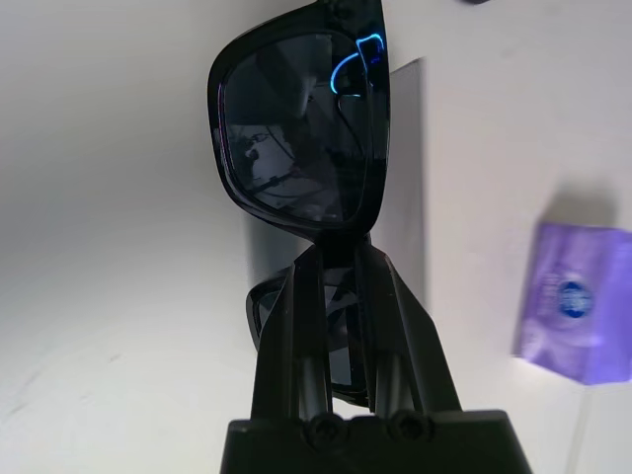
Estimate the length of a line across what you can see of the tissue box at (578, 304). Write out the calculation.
Physical span ≈ 11.5 cm
Opposite edges: (572, 378), (585, 227)
Span in pixels = √((585 - 572)² + (378 - 227)²) = 152 px
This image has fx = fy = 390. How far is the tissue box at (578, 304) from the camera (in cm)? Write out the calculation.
Depth = focal length × physical span / span in pixels = 390 × 11.5 / 152 = 29.5 cm
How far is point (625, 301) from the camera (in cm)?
28.7
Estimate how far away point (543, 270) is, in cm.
32.0
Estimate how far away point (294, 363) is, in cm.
8.3
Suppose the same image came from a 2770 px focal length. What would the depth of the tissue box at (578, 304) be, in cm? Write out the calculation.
Depth = focal length × physical span / span in pixels = 2770 × 11.5 / 152 = 209.6 cm
